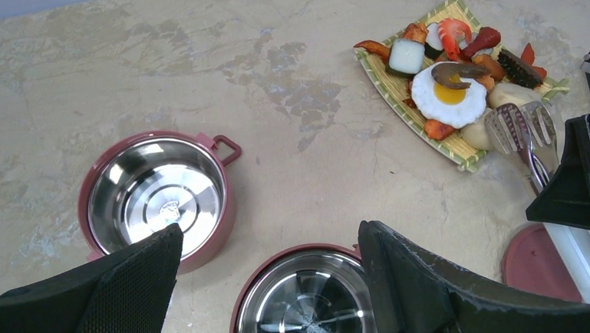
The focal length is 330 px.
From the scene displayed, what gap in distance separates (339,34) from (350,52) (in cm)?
3.5

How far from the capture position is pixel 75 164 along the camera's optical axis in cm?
39.2

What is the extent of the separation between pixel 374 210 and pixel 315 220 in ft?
0.237

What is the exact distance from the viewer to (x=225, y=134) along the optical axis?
41.9 centimetres

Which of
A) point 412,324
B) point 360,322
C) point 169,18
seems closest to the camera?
point 412,324

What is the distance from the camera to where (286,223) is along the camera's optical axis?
0.383 meters

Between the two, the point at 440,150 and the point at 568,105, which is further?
the point at 568,105

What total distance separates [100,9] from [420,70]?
463mm

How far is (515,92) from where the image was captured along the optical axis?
1.355 feet

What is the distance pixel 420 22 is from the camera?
45.6 cm

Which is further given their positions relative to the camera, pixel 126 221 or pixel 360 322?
pixel 126 221

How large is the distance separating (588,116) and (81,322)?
1.211 feet

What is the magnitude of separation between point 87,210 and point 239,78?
9.69 inches

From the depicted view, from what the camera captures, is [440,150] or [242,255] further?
[440,150]

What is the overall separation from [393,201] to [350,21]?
0.284 meters

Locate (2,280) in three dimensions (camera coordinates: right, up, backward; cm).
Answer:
(-30.8, -12.0, -34.1)

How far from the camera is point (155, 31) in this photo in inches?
18.58

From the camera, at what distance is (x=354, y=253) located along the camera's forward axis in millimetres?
283

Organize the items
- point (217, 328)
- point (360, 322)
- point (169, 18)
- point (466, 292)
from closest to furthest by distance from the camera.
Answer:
point (466, 292) < point (360, 322) < point (217, 328) < point (169, 18)

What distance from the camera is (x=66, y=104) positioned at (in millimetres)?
421

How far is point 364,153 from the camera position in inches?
16.63

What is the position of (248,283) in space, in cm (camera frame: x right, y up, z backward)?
(-3.9, -9.7, -26.9)

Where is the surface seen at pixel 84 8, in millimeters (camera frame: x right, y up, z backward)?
(-309, 232, -480)
